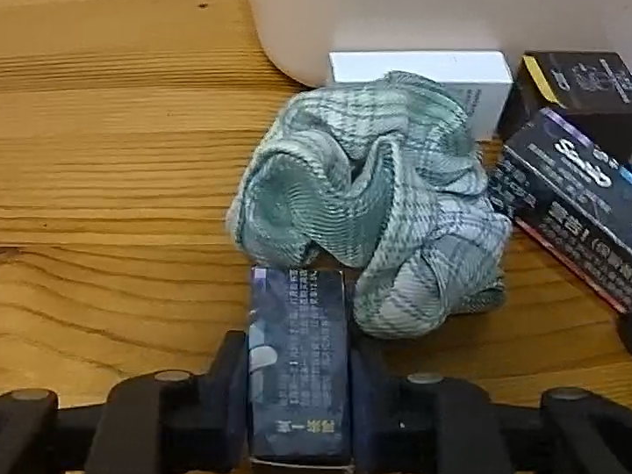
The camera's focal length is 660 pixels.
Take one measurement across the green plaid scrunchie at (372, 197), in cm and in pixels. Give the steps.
Physical span ≈ 7.4 cm
Edge pixels: (318, 88), (409, 338)
Span in pixels = √((409 − 318)² + (338 − 88)²) = 266 px
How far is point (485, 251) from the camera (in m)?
0.173
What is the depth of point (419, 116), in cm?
18.9
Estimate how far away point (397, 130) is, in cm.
18.3
